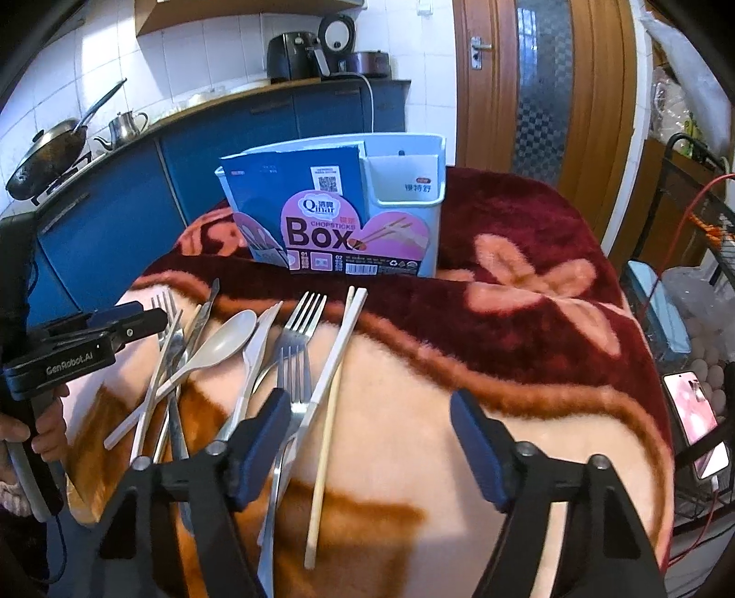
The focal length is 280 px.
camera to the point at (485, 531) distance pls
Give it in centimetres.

9.8 cm

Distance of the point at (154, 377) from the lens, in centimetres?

15.4 cm

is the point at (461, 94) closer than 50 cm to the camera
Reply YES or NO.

NO

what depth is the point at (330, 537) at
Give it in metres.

0.104 m

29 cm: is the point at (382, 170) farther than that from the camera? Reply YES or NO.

NO

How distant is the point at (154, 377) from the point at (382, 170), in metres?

0.243 m

